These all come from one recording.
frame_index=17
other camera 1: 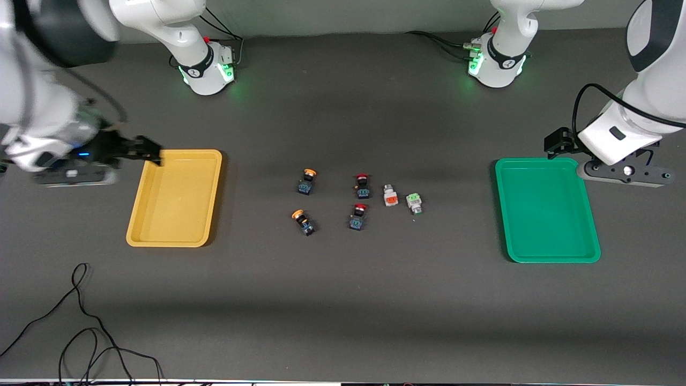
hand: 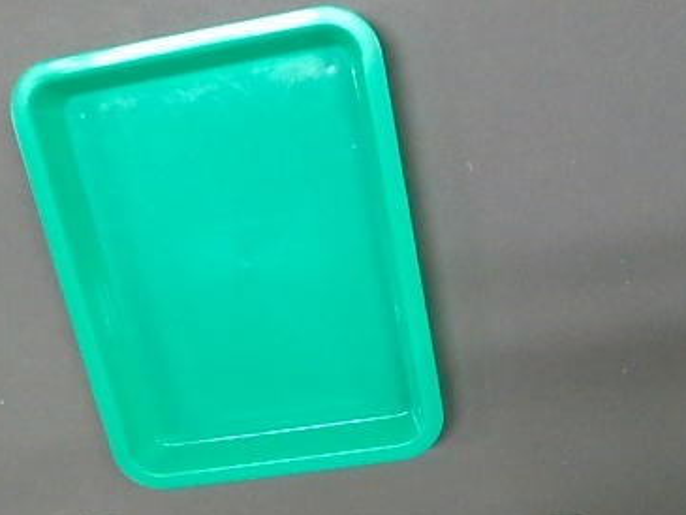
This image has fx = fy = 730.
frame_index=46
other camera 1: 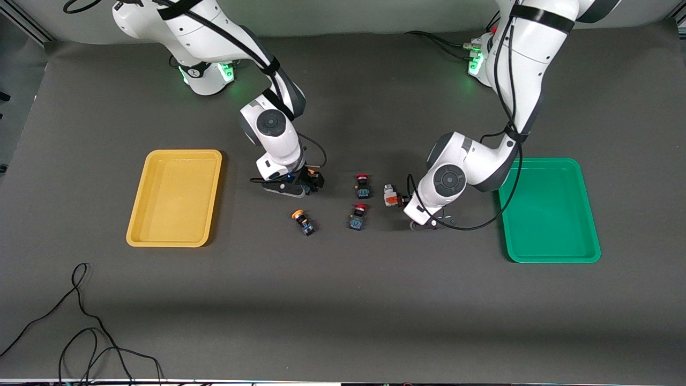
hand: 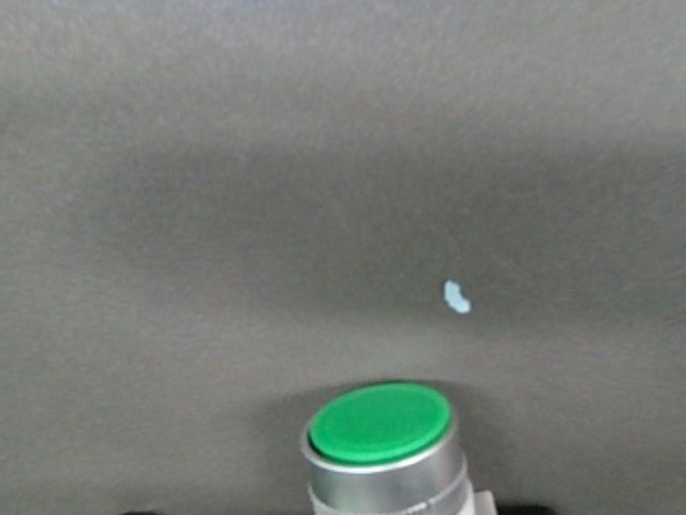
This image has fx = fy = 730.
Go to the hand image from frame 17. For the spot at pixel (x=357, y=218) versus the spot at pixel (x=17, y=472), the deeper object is the spot at pixel (x=17, y=472).
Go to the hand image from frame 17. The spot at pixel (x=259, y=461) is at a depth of 57 centimeters.
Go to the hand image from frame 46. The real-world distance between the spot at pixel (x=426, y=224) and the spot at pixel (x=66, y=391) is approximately 7 centimeters.
